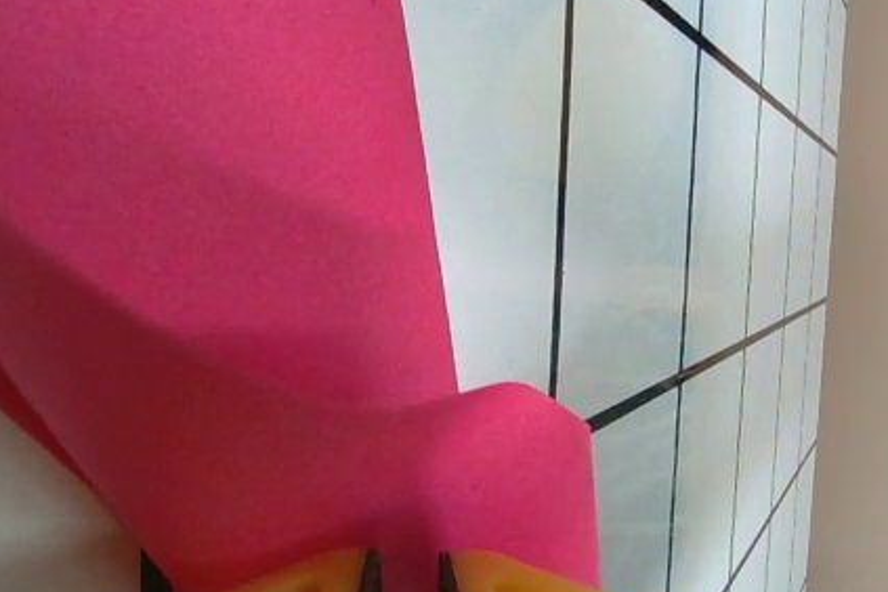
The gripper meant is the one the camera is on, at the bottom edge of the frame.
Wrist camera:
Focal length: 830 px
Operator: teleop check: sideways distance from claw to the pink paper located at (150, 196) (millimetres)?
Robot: left: 24
